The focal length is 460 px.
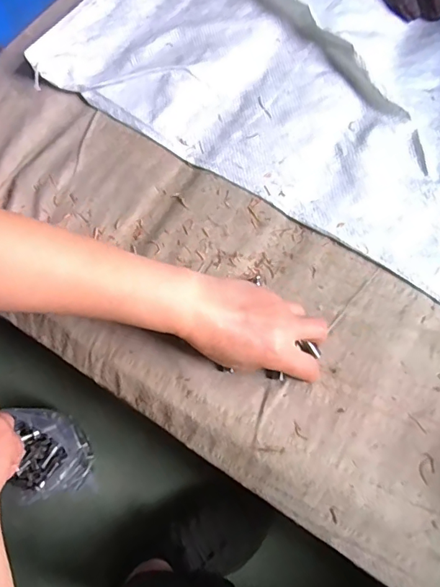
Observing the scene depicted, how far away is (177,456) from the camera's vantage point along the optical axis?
0.68m

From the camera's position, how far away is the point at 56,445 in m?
0.58

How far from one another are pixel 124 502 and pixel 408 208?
0.54 metres

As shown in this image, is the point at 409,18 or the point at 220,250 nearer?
the point at 220,250

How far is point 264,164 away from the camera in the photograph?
49.0 centimetres

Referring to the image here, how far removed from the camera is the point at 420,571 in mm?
380

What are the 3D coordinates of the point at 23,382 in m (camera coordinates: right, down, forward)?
(-0.312, 0.141, 0.713)

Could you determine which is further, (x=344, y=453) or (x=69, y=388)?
(x=69, y=388)

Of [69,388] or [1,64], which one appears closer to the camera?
[1,64]

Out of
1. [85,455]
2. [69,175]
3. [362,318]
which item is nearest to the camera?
[362,318]

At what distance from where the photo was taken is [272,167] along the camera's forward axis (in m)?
0.49

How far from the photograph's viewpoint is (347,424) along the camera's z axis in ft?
1.33

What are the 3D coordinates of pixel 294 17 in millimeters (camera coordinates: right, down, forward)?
(87, -328, 545)

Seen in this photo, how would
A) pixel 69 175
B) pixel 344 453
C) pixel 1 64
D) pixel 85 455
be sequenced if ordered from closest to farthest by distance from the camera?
pixel 344 453 → pixel 69 175 → pixel 1 64 → pixel 85 455

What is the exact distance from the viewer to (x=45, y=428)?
566mm

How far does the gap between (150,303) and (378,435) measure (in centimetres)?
23.1

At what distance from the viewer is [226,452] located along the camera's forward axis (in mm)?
410

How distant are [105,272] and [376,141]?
0.35 metres

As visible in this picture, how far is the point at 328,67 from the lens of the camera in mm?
534

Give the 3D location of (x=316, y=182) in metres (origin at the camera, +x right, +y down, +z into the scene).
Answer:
(0.100, -0.115, 0.484)

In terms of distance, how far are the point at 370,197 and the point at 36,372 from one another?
554 millimetres

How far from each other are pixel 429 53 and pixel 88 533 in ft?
2.46
